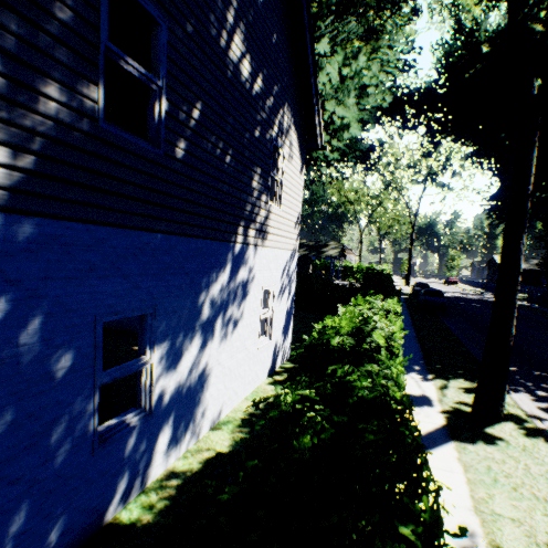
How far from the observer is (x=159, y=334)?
492 centimetres

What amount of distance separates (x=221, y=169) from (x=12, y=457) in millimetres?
4798

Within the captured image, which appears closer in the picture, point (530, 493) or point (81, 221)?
point (81, 221)

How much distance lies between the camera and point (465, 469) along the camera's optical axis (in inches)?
213

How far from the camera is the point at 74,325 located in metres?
3.62

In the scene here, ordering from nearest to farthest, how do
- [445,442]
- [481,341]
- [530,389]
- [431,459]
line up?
[431,459]
[445,442]
[530,389]
[481,341]

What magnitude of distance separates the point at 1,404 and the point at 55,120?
96.9 inches

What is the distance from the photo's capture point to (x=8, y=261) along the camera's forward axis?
9.83 feet

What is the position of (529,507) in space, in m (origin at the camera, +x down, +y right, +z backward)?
(3.29, 3.60, -4.54)

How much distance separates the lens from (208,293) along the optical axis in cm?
611

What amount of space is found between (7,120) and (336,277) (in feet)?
180

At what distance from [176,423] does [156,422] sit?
0.55 metres

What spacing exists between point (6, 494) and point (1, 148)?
2.85 metres

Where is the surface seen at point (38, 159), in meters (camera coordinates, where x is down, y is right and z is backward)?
(-0.95, -1.98, -3.19)

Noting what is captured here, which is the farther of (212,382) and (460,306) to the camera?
(460,306)

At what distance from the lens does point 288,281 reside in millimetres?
10756

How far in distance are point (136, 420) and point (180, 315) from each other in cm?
154

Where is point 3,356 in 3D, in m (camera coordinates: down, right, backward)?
(0.69, -2.20, -2.99)

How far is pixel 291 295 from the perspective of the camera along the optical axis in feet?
36.5

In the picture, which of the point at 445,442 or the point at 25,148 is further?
the point at 445,442

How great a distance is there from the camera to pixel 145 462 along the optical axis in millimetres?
4799

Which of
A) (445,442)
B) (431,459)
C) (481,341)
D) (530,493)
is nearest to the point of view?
(530,493)

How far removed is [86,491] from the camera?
12.7 ft
